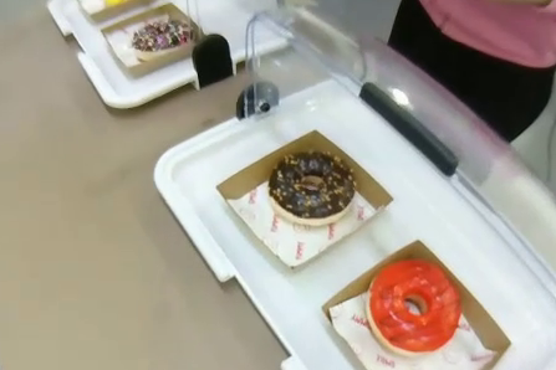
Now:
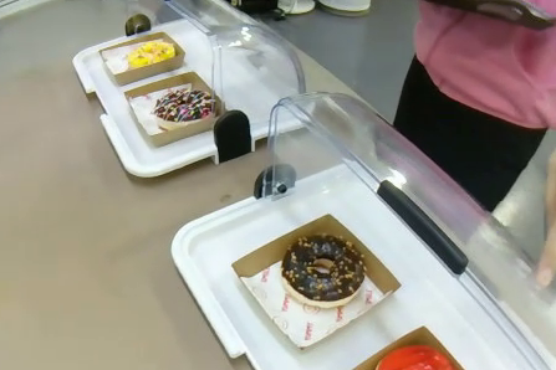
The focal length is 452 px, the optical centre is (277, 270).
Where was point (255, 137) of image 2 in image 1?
[236, 59]
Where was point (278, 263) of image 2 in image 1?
[264, 183]
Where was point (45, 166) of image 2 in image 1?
[24, 111]
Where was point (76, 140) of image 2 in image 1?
[54, 82]
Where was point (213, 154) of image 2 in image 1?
[193, 80]
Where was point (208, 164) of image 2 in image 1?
[188, 90]
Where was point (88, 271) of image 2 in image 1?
[73, 207]
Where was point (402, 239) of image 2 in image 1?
[393, 153]
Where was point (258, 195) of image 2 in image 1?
[240, 116]
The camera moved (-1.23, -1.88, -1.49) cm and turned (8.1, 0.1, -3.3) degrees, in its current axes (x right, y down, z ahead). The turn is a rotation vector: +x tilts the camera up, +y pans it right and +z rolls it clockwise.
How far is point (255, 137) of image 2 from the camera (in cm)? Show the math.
Same point in image 1: (236, 59)
Lens distortion: too large to triangulate
Depth by eye ~ 63.8 cm
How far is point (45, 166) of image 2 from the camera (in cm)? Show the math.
Same point in image 1: (24, 111)
Lens distortion: too large to triangulate
Depth by eye ~ 62.6 cm
